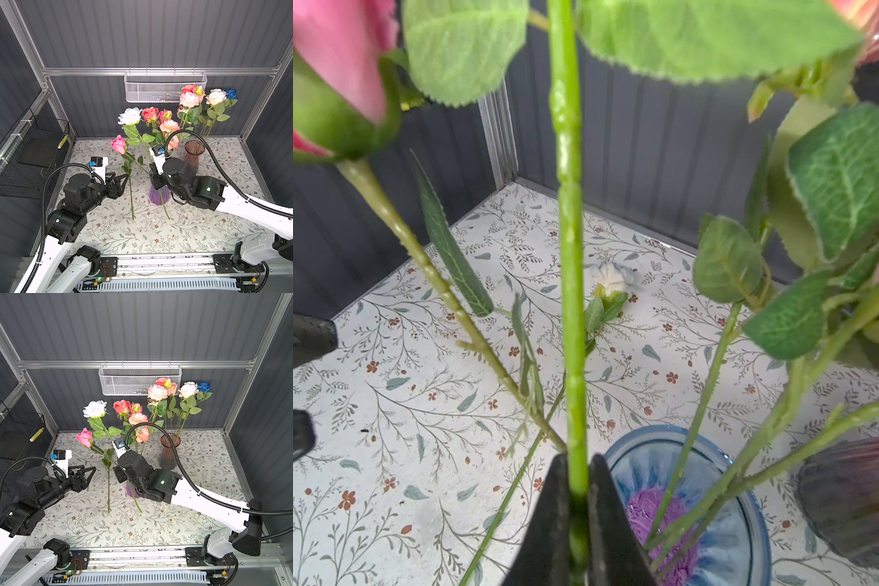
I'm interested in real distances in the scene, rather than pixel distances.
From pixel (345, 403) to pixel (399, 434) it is 9.7 cm.
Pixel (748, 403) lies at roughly 45.7 cm from the camera.
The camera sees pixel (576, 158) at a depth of 6.1 cm.
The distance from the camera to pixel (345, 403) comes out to 44.9 cm.
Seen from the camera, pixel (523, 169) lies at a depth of 79.9 cm.
